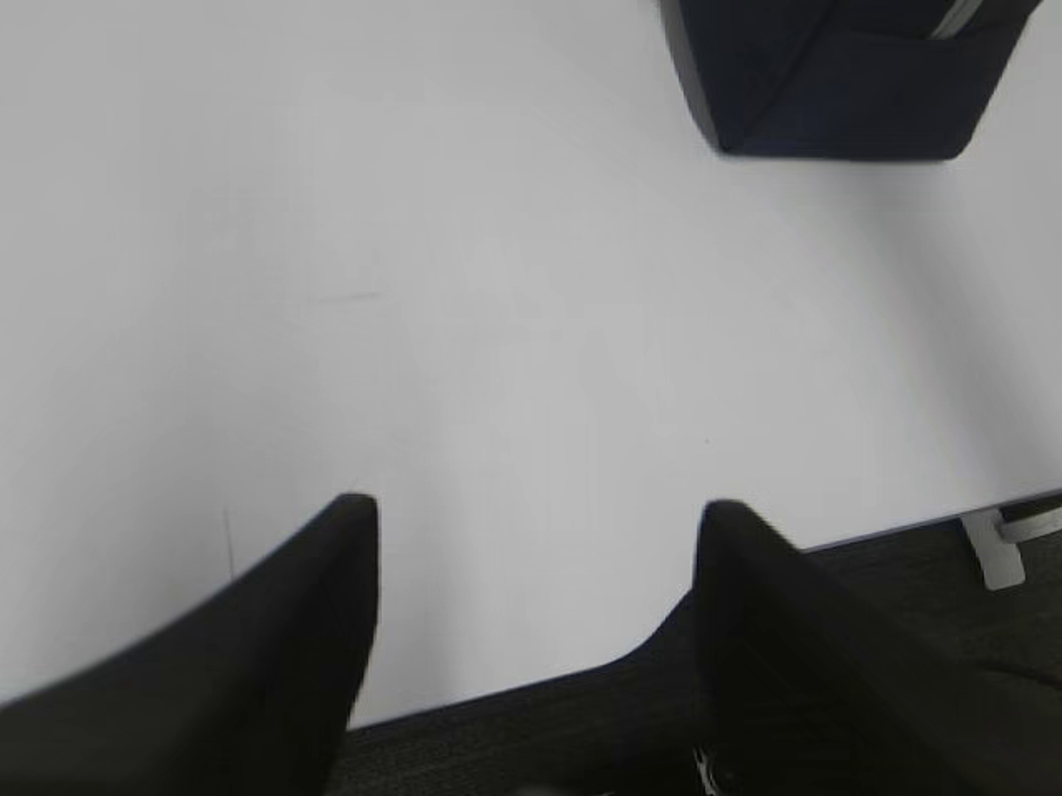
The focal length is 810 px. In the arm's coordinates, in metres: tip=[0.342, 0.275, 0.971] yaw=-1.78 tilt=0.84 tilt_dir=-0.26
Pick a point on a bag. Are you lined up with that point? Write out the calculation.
Bag: pixel (805, 78)
Going straight down, the gripper lands at: (488, 765)
Error right in the image ≈ 0.130 m
Error up in the image ≈ 0.267 m
Image right, in the arm's axes = (cos(yaw), sin(yaw)) = (cos(-1.78), sin(-1.78)) = (-0.208, -0.978)
Image up, in the arm's axes = (-sin(yaw), cos(yaw)) = (0.978, -0.208)
Move = error right × image right + error up × image up = 0.130 × (-0.208, -0.978) + 0.267 × (0.978, -0.208) = (0.234, -0.183) m
New position = tip + move = (0.342, 0.275) + (0.234, -0.183) = (0.576, 0.092) m
Length of the move = √(0.234² + (-0.183)²) = 0.297 m
Lined up (within 0.02 m)? 0.297 ≥ 0.02, so no
